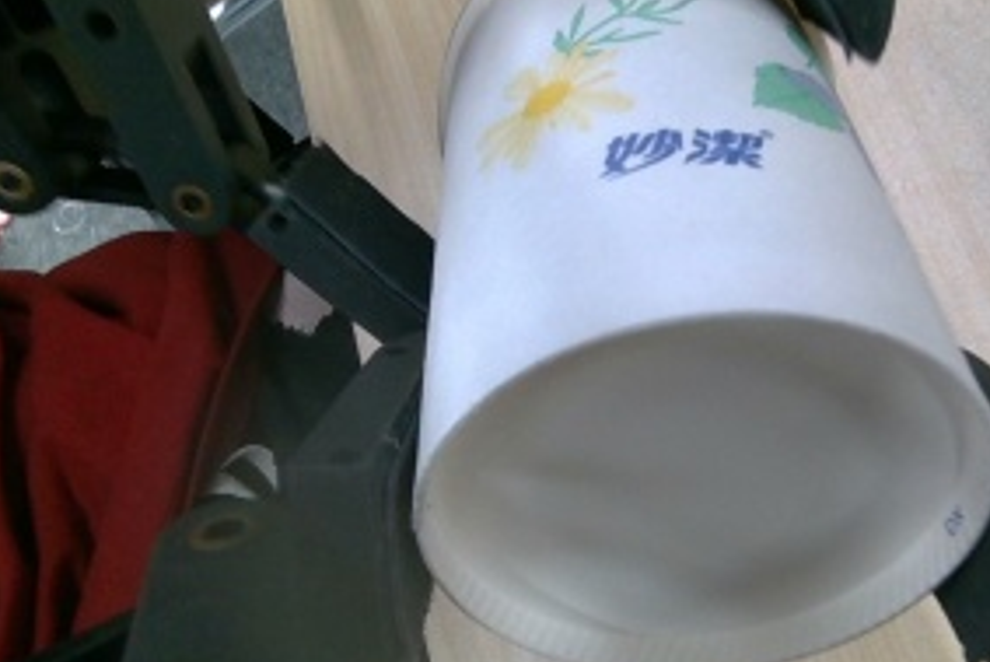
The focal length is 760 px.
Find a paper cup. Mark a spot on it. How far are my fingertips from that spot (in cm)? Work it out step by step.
Where the fingertips would meet: at (656, 394), depth ≈ 11.2 cm
Paper cup: at (715, 450), depth ≈ 6.3 cm
Ahead = object depth − fingertip depth = 6.3 − 11.2 = -4.9 cm
Right of the fingertips ≈ 0.1 cm
Down from the fingertips ≈ 0.1 cm
Distance = √(ahead² + right² + down²) = √((-4.9)² + 0.1² + 0.1²) = 4.9 cm
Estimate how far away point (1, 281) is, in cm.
33.9
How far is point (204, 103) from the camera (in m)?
0.10
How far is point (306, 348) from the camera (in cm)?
32.4
